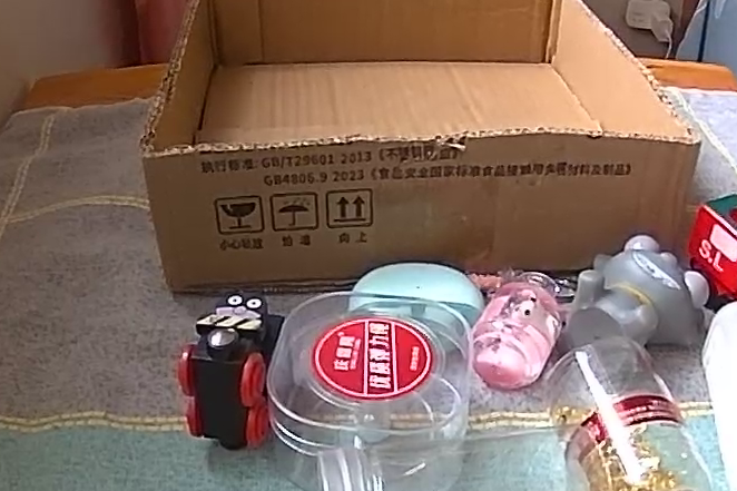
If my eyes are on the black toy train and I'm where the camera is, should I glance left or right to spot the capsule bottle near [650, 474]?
Right
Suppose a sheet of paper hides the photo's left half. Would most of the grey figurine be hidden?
No
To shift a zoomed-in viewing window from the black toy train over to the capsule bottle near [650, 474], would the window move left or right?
Right
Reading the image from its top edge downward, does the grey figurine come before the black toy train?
Yes
